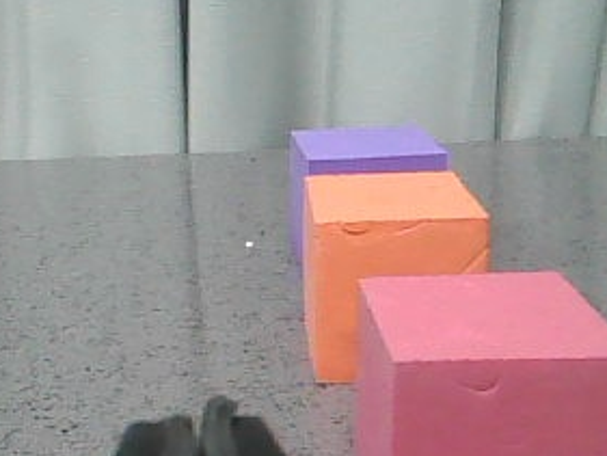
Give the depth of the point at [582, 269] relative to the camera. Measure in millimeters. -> 500 millimeters
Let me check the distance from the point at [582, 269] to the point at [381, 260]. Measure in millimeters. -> 164 millimeters
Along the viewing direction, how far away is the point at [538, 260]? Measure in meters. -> 0.514 meters
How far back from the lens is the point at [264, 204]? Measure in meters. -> 0.610 meters
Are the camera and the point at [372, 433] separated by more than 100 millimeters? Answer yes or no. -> Yes
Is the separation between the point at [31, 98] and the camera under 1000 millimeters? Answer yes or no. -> Yes
